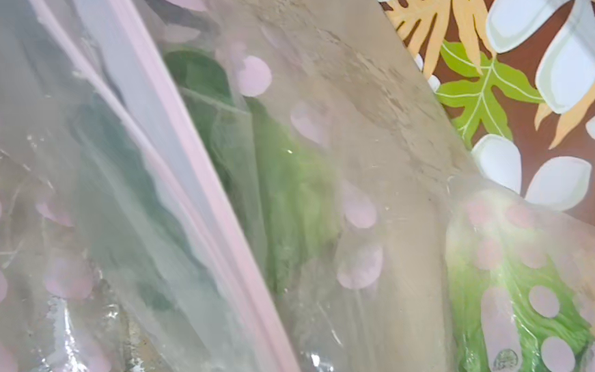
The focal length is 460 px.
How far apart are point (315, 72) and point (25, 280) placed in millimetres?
349

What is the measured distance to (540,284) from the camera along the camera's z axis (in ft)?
1.092

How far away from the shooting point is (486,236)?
361mm

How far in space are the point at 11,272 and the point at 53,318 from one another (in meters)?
0.032

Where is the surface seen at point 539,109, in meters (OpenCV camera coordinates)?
(0.313, -0.092, 0.554)

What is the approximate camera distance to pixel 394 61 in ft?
2.116

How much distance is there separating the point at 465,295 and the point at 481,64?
1.254 ft

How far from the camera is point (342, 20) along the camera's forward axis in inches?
25.28

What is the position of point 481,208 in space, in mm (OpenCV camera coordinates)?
(162, 18, 378)

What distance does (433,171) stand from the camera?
0.524 meters

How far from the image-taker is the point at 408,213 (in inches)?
17.87

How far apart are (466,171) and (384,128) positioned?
12.7 cm

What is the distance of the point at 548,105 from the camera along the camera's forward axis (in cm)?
54.5

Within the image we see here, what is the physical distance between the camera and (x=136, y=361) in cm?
26.7

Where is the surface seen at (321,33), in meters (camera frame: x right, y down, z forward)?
(0.036, -0.173, 0.591)

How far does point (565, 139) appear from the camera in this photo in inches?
20.62
